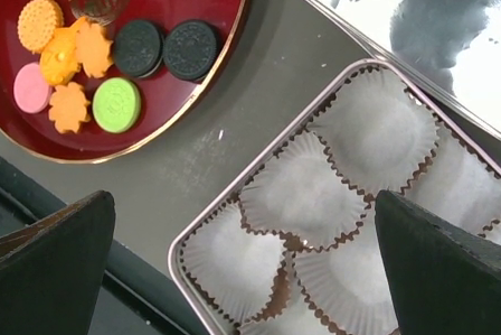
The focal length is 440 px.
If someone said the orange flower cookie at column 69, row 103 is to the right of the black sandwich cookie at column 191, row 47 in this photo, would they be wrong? Yes
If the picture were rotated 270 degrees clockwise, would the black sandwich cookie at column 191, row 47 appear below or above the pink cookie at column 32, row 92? Above
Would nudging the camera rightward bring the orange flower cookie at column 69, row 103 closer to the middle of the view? No
